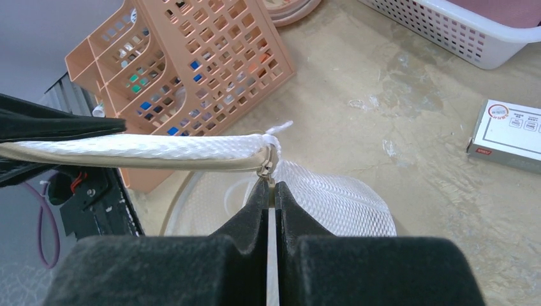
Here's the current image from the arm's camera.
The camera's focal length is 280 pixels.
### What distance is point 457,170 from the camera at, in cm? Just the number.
30.8

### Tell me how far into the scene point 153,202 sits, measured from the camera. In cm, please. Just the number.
45.0

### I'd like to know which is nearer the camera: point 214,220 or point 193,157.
point 193,157

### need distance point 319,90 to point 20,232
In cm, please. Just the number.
62.3

